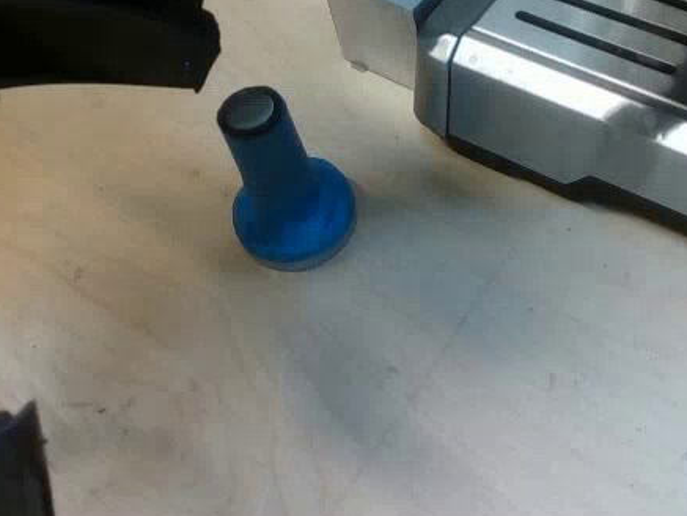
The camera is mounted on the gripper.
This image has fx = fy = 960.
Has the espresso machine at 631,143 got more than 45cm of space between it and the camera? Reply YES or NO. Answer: NO.
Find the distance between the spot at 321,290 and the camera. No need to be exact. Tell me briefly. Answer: Maybe 38cm.
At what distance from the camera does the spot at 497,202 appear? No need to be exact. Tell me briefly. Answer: 39cm or so.
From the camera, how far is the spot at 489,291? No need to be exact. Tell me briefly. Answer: It's roughly 37cm from the lens.
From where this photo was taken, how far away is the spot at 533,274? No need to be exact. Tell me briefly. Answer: 37cm.
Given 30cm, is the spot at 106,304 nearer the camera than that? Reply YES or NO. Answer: NO.
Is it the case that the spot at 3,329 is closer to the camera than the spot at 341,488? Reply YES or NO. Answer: NO.
